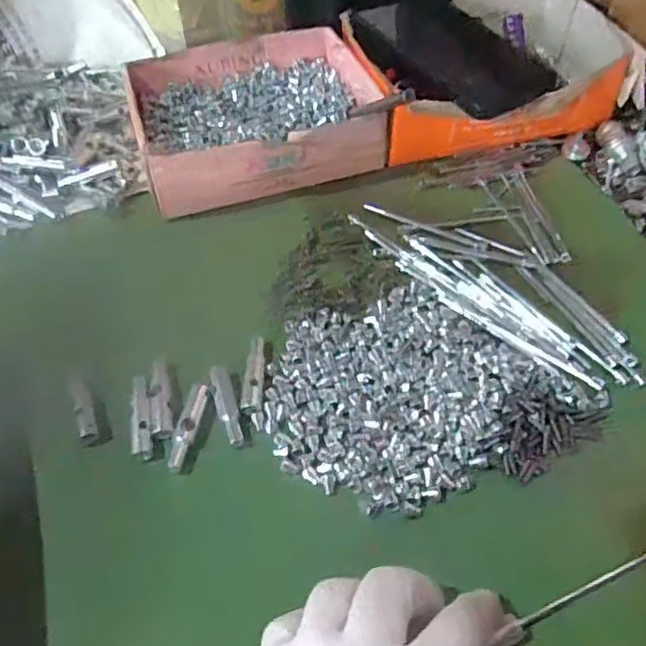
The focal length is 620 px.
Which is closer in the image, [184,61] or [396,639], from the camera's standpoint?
[396,639]

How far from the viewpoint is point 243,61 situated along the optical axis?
519mm

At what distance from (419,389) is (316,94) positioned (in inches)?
10.64

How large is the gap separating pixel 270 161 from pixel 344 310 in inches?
4.84

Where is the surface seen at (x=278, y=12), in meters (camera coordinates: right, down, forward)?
(-0.037, -0.260, 0.519)

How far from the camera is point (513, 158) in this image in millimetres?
483

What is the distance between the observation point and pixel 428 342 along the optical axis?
1.228ft

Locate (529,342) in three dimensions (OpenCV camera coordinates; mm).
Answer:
(124, 12, 374)

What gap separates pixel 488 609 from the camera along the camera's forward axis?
26.6 cm

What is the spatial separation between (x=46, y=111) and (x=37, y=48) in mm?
118

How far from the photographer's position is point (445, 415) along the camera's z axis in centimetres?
34.4

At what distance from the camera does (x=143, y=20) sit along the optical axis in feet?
1.834

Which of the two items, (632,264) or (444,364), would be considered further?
(632,264)

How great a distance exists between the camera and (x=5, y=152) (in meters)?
0.456

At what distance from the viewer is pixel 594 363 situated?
365 millimetres

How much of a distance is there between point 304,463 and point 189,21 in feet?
1.327

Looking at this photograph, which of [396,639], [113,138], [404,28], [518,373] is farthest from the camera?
[404,28]

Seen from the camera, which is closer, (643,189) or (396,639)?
(396,639)

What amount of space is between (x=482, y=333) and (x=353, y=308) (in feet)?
0.266

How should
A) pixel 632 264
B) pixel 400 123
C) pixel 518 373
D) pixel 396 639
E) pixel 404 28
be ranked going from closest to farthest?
pixel 396 639 < pixel 518 373 < pixel 632 264 < pixel 400 123 < pixel 404 28

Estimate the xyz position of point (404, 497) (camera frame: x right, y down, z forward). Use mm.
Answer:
(42, 90, 318)

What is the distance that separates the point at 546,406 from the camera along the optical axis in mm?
347

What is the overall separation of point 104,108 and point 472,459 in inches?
15.91
